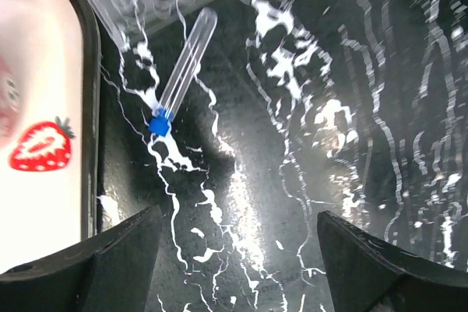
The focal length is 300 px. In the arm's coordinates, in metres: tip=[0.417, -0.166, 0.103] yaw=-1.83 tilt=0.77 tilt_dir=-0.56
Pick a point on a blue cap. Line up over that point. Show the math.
Blue cap: pixel (160, 126)
Spot straight below the gripper: (210, 188)
Gap right in the image ≈ -0.037 m
Gap up in the image ≈ 0.045 m
Image right, in the arm's axes = (cos(yaw), sin(yaw)) = (cos(-1.83), sin(-1.83)) = (-0.256, -0.967)
Image up, in the arm's axes = (-sin(yaw), cos(yaw)) = (0.967, -0.256)
Move = gap right * image right + gap up * image up = -0.037 * (-0.256, -0.967) + 0.045 * (0.967, -0.256) = (0.053, 0.024) m
Goal = tip + move = (0.417, -0.166) + (0.053, 0.024) = (0.470, -0.142) m
Distance to move = sqrt(0.053^2 + 0.024^2) = 0.058 m
Already lined up (within 0.02 m)? 0.058 >= 0.02, so no
